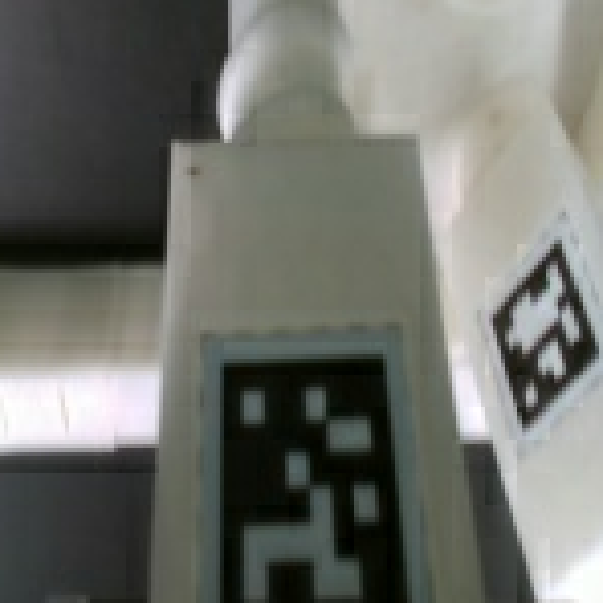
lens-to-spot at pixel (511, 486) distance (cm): 16
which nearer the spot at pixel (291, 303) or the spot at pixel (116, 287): spot at pixel (291, 303)
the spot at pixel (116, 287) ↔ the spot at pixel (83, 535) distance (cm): 10
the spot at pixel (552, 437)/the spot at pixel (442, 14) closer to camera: spot at pixel (552, 437)
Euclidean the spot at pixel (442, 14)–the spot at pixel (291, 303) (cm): 13
